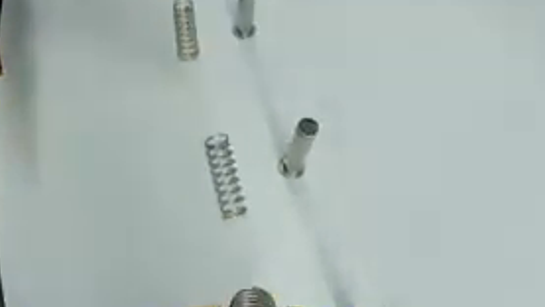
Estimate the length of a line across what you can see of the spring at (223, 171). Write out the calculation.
Actual span ≈ 5.7 cm
Edges: (214, 134), (235, 217)
Apparent span = √((235 − 214)² + (217 − 134)²) = 86 px
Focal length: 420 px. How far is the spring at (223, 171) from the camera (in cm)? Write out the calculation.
Distance = focal length × actual span / apparent span = 420 × 5.7 / 86 = 27.8 cm
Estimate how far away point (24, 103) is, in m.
0.283
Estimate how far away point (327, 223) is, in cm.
25.2
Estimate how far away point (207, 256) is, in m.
0.239
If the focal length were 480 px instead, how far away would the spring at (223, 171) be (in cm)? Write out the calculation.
Distance = focal length × actual span / apparent span = 480 × 5.7 / 86 = 31.8 cm
